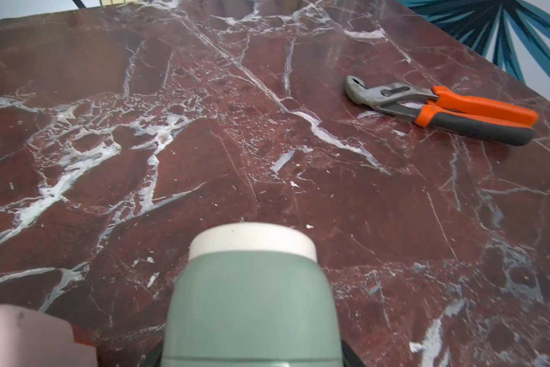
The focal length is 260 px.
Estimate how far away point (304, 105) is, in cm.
28.6
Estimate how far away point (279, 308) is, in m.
0.069
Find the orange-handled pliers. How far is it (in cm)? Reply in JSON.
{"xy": [480, 117], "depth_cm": 26.2}
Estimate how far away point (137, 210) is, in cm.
20.7
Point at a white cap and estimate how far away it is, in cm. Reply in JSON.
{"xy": [236, 236], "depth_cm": 7.9}
